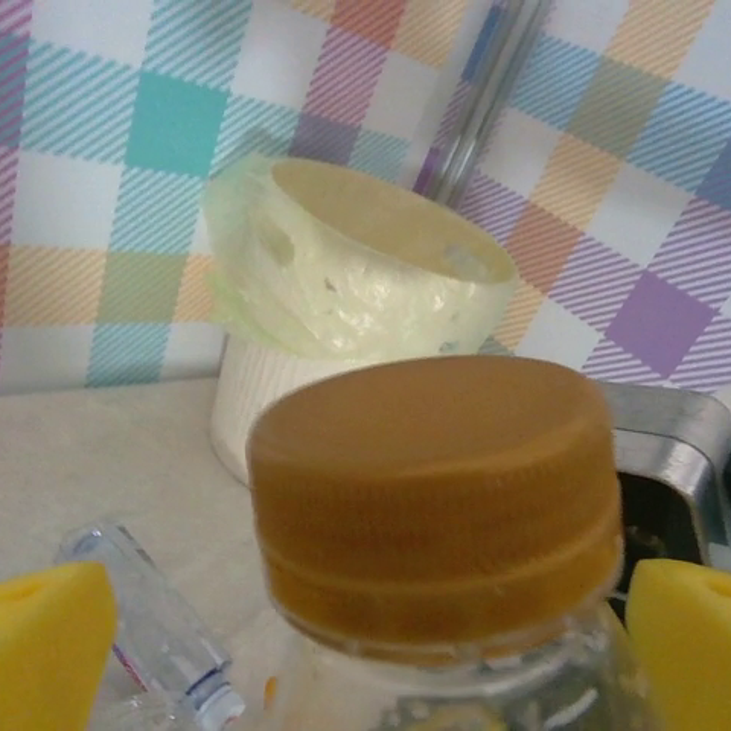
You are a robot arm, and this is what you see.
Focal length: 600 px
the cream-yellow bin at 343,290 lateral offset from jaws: 17 mm left.
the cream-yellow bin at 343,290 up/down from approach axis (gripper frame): 83 mm down.
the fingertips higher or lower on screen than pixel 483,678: Higher.
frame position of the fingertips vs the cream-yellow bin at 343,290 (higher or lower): Lower.
